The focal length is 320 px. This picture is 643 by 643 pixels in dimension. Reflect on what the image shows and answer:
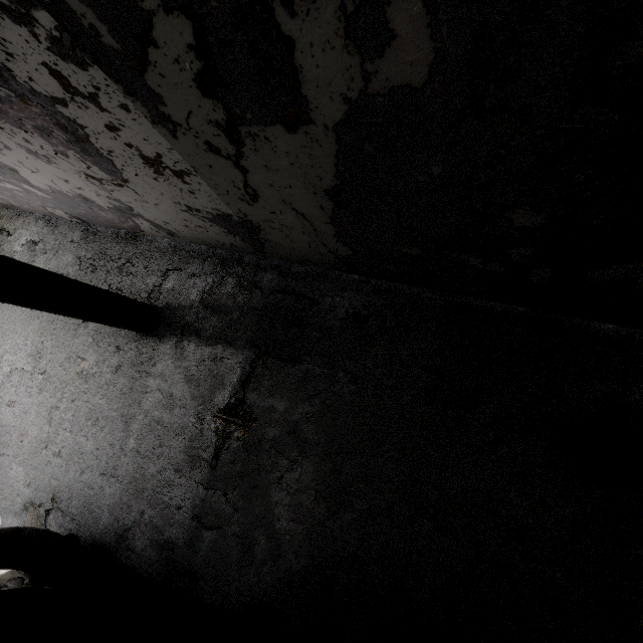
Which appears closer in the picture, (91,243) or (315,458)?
(315,458)

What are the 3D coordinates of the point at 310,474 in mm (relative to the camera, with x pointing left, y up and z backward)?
(171, -2489, -5223)

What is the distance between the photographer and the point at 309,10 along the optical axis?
1.65m

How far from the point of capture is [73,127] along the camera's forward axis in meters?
3.41

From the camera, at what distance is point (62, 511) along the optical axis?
239 inches

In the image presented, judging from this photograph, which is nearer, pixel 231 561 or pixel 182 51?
pixel 182 51

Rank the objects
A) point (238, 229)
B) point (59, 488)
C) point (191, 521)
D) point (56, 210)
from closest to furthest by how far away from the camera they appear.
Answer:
1. point (238, 229)
2. point (191, 521)
3. point (59, 488)
4. point (56, 210)

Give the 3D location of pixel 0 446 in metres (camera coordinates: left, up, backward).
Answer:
(6.67, -2.60, -6.68)

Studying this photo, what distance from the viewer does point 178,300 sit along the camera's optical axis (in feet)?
21.1

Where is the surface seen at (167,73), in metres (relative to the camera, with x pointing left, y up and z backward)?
(1.12, 1.80, -2.33)

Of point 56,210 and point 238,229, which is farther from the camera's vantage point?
point 56,210

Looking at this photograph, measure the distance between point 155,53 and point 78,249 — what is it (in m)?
6.72

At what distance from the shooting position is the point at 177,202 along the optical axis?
4.68 m

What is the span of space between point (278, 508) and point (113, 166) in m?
5.51

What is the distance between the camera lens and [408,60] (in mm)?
1768

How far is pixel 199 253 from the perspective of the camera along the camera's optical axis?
6555 mm

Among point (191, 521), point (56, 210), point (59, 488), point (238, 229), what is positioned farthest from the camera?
point (56, 210)

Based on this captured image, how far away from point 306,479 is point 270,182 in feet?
14.6

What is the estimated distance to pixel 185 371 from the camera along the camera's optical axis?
20.0 feet

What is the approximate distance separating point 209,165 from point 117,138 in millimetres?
1005

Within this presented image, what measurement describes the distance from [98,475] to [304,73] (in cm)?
727

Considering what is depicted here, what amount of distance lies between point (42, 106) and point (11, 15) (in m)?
1.19

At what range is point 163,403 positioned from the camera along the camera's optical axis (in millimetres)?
6062
